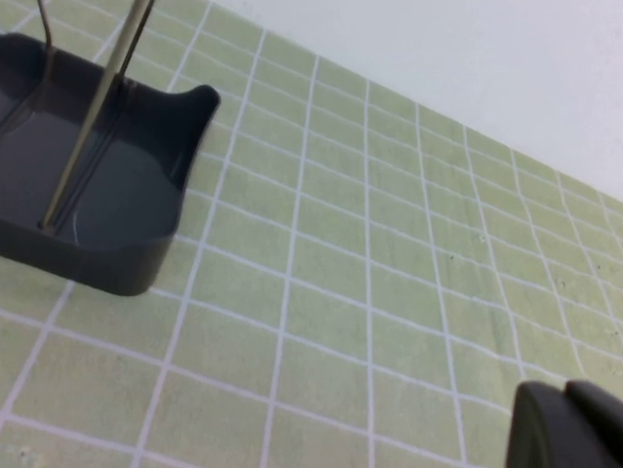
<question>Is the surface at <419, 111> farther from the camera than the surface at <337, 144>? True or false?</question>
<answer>True.</answer>
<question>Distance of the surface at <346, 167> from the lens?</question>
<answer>Roughly 434 mm from the viewpoint.</answer>
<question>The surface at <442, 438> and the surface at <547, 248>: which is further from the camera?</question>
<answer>the surface at <547, 248></answer>
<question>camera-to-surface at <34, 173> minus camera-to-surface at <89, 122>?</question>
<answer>by 93 mm</answer>
